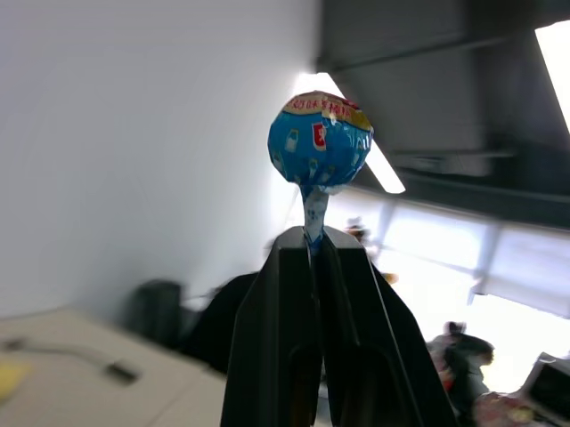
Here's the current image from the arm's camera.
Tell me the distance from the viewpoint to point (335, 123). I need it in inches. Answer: 3.5 in
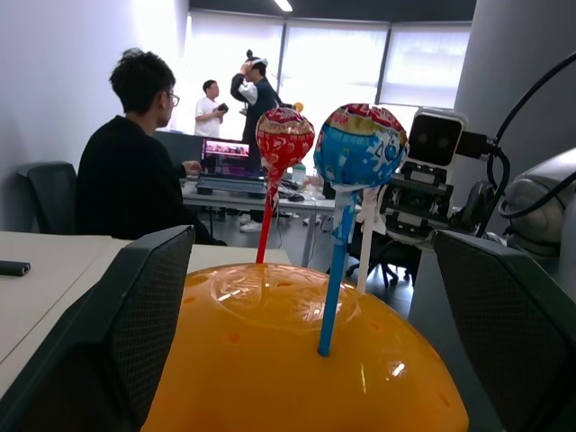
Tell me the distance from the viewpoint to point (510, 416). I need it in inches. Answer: 2.7 in
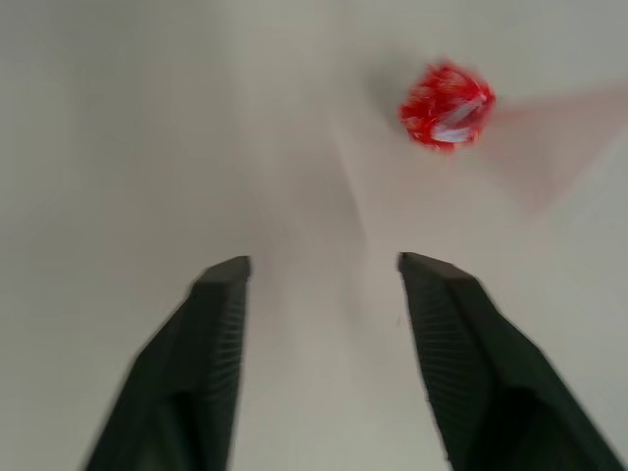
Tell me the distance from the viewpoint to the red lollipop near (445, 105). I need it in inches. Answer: 5.1 in
